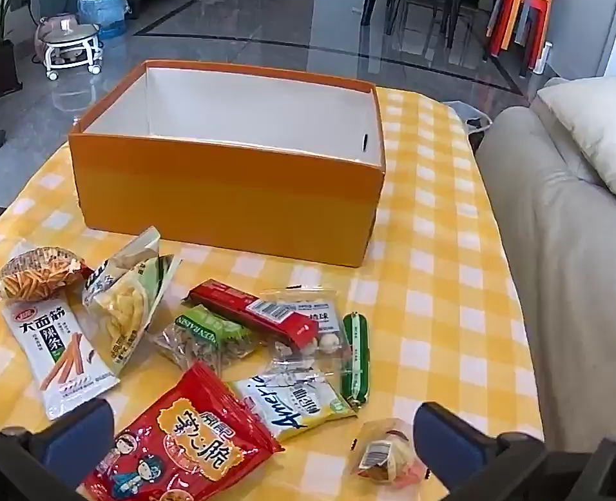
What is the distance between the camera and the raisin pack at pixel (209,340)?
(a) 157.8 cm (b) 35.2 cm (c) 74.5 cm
b
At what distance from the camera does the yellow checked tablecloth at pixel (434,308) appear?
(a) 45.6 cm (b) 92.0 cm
a
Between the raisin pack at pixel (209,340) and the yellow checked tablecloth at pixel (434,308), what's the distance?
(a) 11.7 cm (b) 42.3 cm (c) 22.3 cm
c
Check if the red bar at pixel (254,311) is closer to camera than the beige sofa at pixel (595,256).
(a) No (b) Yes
b
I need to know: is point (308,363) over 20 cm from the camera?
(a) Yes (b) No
a
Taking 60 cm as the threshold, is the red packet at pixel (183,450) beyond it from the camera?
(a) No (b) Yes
a
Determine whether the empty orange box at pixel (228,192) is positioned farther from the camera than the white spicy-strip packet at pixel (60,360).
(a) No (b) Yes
b
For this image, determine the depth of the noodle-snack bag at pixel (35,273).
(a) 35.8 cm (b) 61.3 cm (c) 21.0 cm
a
